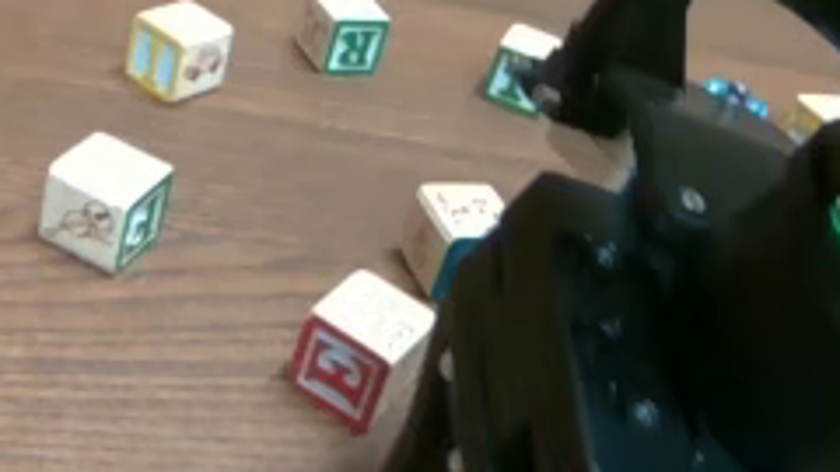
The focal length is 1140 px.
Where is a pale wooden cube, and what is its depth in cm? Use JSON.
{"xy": [180, 40], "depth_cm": 45.8}
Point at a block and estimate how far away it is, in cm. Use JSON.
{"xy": [103, 215], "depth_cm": 36.1}
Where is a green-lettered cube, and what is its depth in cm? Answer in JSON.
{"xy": [344, 26], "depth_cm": 51.3}
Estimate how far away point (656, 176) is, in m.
0.221
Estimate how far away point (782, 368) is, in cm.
17.8
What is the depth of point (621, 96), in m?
0.248
